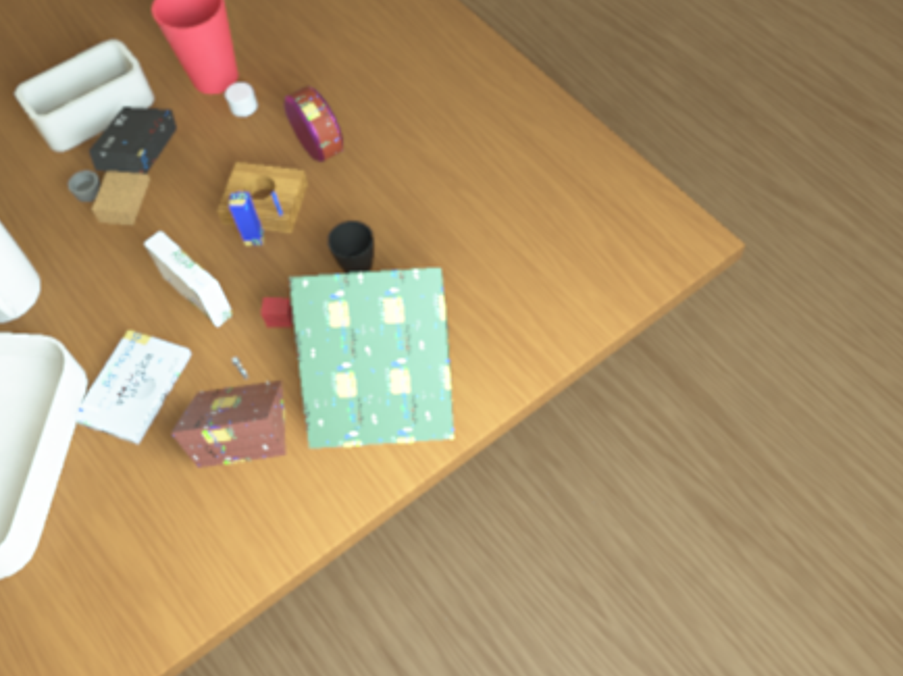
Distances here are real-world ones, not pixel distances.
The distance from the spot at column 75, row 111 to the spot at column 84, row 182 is 3.4 inches.
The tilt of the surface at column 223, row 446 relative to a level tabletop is 90 degrees.
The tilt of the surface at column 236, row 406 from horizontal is 43 degrees.
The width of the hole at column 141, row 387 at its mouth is 1.2 inches.
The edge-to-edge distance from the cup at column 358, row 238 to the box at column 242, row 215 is 3.6 inches.
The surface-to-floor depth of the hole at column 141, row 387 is 0.3 inches.
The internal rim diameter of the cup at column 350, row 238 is 1.9 inches.
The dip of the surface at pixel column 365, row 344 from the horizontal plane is 40 degrees.
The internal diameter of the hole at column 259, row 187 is 1.5 inches.
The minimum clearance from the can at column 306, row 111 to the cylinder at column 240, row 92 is 2.8 inches.
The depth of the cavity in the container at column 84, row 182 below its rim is 0.5 inches.
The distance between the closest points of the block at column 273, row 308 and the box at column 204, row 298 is 1.6 inches.
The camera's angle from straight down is 32 degrees.
